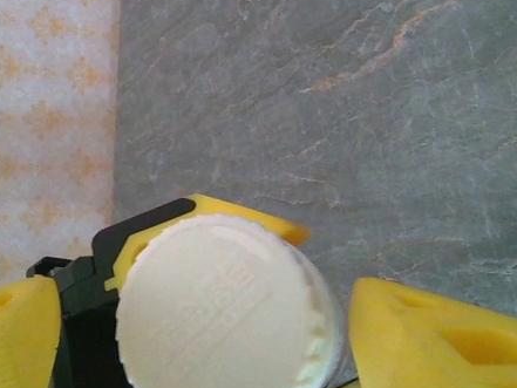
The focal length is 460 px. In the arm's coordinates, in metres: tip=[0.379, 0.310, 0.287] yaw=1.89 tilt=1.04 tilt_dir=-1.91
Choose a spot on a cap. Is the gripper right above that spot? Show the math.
Cap: at (222, 320)
Spot straight below the gripper: (217, 298)
Gap right in the image ≈ 0.001 m
Gap up in the image ≈ -0.004 m
Image right, in the arm's axes = (cos(yaw), sin(yaw)) = (cos(1.89), sin(1.89)) = (-0.314, 0.949)
Image up, in the arm's axes = (-sin(yaw), cos(yaw)) = (-0.949, -0.314)
Move = gap right * image right + gap up * image up = 0.001 * (-0.314, 0.949) + (-0.004) * (-0.949, -0.314) = (0.003, 0.002) m
New position = tip + move = (0.379, 0.310) + (0.003, 0.002) = (0.382, 0.312) m
Distance to move = sqrt(0.003^2 + 0.002^2) = 0.004 m
Lined up (within 0.02 m)? 0.004 < 0.02, so yes
